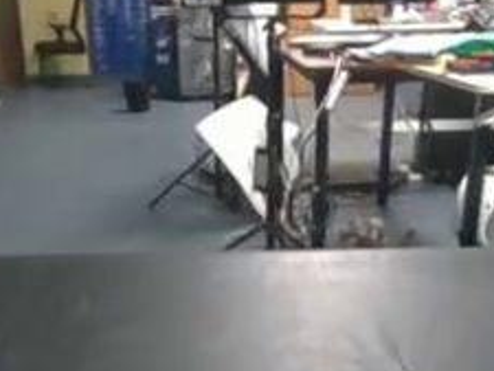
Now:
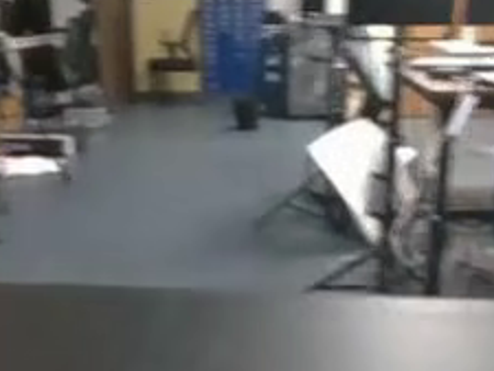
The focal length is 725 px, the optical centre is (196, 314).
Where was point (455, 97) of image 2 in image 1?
[331, 73]
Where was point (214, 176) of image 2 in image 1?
[106, 159]
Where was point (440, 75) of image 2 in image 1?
[316, 52]
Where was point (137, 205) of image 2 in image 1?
[29, 190]
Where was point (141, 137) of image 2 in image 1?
[31, 121]
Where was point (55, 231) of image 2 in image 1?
out of view
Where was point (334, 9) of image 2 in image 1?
out of view
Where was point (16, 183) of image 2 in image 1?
out of view
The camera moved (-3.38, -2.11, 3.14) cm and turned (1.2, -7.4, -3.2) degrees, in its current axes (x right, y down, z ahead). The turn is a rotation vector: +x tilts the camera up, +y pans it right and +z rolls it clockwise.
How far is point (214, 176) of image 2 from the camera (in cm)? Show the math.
Same point in image 1: (106, 159)
Lens distortion: small
With the camera's turn undone = (106, 159) rotated by (-1.2, 7.4, 3.2) degrees = (208, 174)
Shift in x = 208 - 214 = -6 px, too small to triangulate
Depth ≈ 444.8 cm
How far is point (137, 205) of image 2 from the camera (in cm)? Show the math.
Same point in image 1: (29, 190)
Lens distortion: small
With the camera's turn undone = (29, 190) rotated by (-1.2, 7.4, 3.2) degrees = (132, 202)
Shift in x = 132 - 137 = -5 px, too small to triangulate
Depth ≈ 390.2 cm
